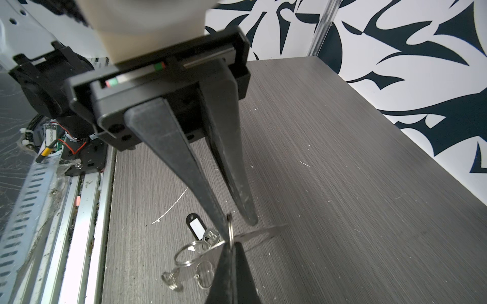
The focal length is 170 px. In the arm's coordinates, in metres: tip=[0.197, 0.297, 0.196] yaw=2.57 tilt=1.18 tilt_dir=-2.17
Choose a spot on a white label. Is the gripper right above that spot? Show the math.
White label: at (195, 224)
Where the gripper would land: (223, 286)
Error right in the image ≈ -0.050 m
Error up in the image ≈ 0.076 m
Image right, in the arm's axes = (cos(yaw), sin(yaw)) = (cos(2.57), sin(2.57)) = (-0.841, 0.541)
Image up, in the arm's axes = (-sin(yaw), cos(yaw)) = (-0.541, -0.841)
Move = error right · image right + error up · image up = -0.050 · (-0.841, 0.541) + 0.076 · (-0.541, -0.841) = (0.001, -0.091) m
New position = tip + move = (0.197, 0.297) + (0.001, -0.091) = (0.198, 0.206) m
Distance to move = √(0.001² + (-0.091)²) = 0.091 m
Lined up (within 0.02 m)? 0.091 ≥ 0.02, so no
